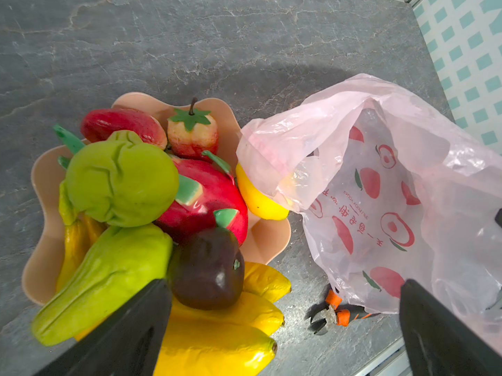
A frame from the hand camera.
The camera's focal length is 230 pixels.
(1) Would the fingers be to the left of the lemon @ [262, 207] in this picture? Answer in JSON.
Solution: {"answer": false}
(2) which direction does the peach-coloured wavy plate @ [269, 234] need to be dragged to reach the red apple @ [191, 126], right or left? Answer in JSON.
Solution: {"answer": "left"}
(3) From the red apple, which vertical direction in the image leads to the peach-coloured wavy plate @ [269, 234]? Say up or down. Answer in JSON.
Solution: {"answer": "down"}
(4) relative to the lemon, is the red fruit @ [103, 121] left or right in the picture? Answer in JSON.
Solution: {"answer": "left"}
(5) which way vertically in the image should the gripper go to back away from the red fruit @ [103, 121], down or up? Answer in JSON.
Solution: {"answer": "down"}
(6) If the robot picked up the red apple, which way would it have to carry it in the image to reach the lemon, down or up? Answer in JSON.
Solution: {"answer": "down"}
